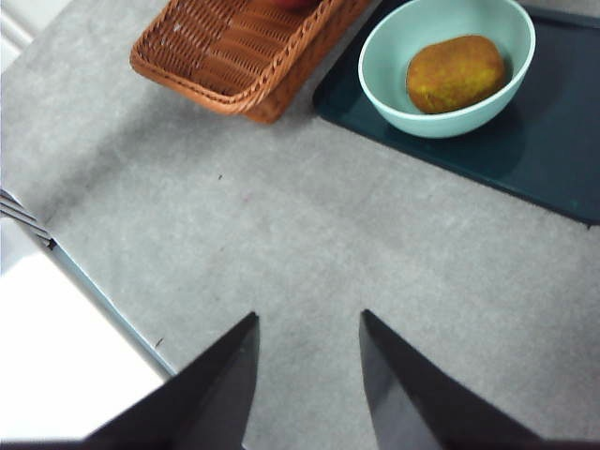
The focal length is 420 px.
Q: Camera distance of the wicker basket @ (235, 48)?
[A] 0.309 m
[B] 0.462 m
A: [B]
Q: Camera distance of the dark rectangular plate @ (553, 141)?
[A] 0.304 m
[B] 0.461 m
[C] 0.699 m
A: [A]
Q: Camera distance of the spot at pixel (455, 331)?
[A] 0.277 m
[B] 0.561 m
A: [A]
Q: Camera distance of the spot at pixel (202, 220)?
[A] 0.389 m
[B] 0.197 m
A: [A]
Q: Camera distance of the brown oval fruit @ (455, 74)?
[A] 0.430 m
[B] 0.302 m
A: [B]
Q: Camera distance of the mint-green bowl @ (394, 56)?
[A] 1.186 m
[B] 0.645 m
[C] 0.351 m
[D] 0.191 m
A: [C]
